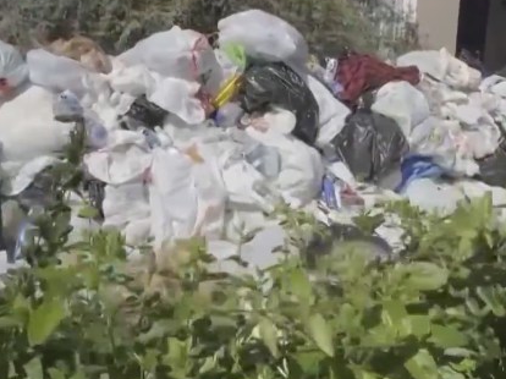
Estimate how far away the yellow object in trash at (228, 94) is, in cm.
401.2
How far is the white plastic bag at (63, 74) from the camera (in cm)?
361.5
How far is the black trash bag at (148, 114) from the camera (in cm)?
374.8
